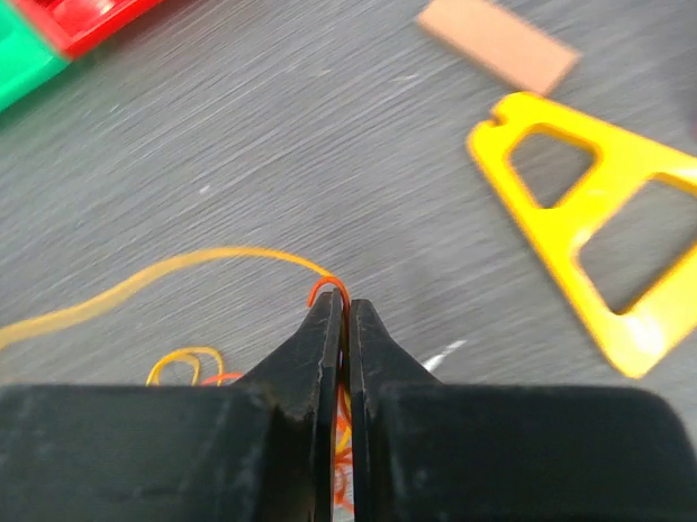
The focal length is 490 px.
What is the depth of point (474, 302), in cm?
23.7
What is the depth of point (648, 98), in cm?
22.2
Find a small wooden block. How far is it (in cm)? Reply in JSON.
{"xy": [518, 53], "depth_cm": 22.8}
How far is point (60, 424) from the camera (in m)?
0.033
